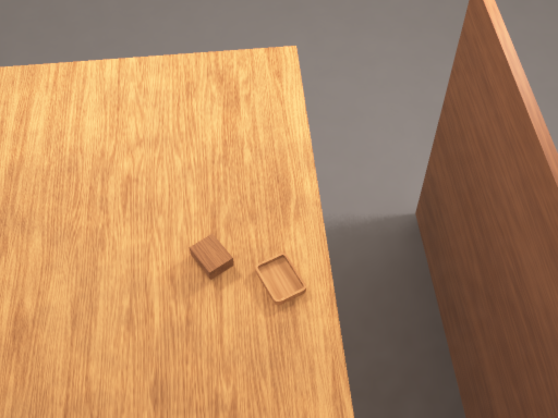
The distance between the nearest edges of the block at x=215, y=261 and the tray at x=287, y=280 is 0.04 meters.
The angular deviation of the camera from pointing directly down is 35 deg.
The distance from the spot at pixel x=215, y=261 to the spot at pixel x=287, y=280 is 0.11 meters.
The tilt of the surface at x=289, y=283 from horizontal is 0 deg.
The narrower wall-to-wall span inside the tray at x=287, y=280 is 0.05 meters.
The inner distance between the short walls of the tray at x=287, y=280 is 0.07 meters.
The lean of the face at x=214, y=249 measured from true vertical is 90 deg.
